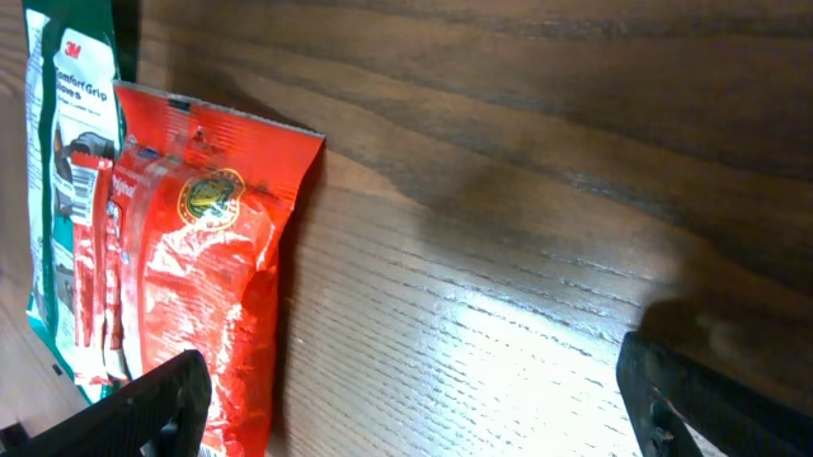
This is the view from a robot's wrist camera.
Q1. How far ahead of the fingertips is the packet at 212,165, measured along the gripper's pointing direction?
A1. about 8.8 centimetres

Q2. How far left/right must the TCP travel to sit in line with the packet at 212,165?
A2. left: 7.7 centimetres

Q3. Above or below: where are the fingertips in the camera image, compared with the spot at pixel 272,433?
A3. above

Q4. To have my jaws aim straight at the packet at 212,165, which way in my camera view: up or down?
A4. up

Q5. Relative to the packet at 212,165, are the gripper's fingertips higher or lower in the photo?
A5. lower

